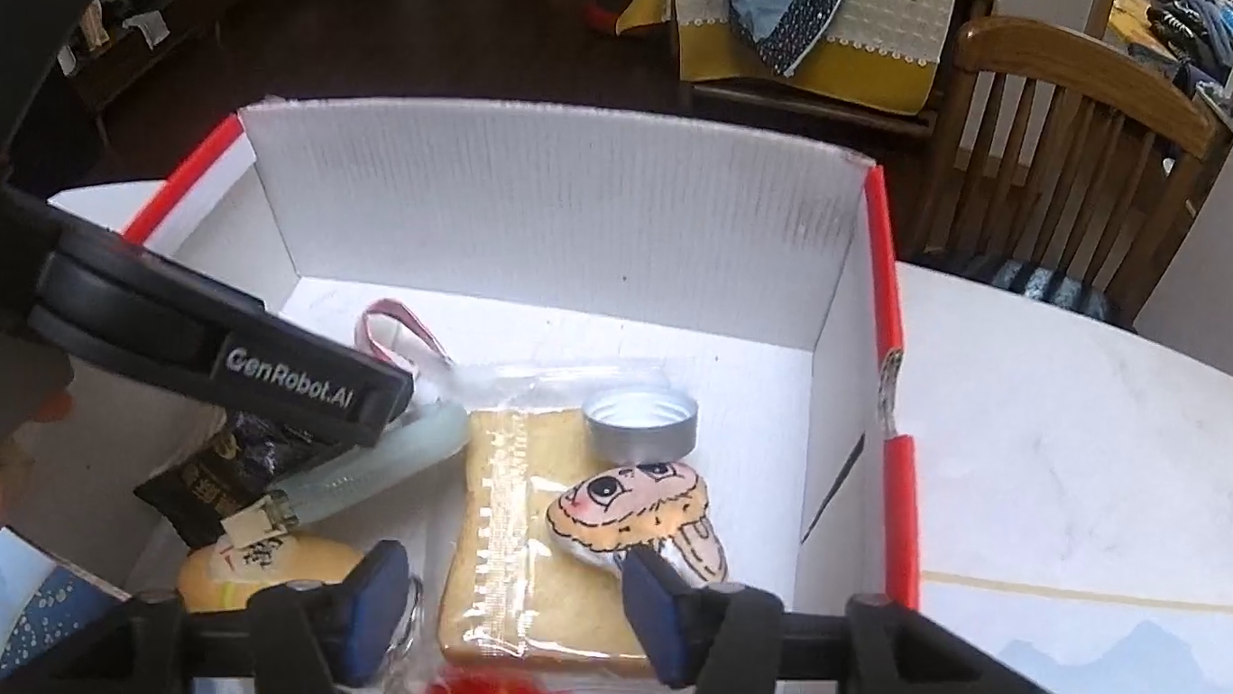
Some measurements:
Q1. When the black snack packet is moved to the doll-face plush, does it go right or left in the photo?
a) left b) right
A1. b) right

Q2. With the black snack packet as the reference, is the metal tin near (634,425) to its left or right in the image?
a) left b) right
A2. b) right

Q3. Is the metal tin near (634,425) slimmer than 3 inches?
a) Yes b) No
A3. a) Yes

